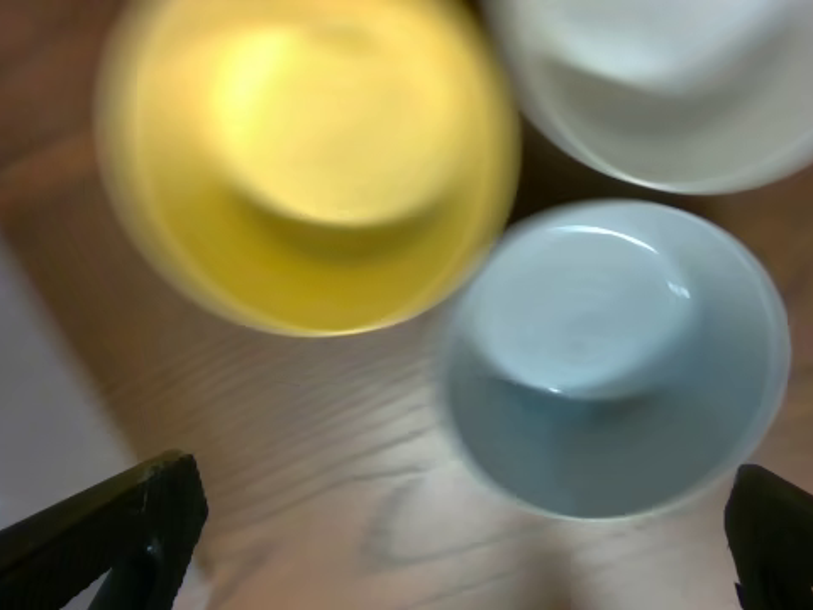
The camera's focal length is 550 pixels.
Viewed through the wrist-mounted camera, the yellow bowl at (310, 127) is displaced vertically from the gripper's boresight by 4.5 centimeters up.
The yellow bowl at (310, 127) lies ahead of the gripper tips, along the gripper axis, by 14.6 centimeters.
To center on the yellow bowl at (310, 127), the arm must translate left.
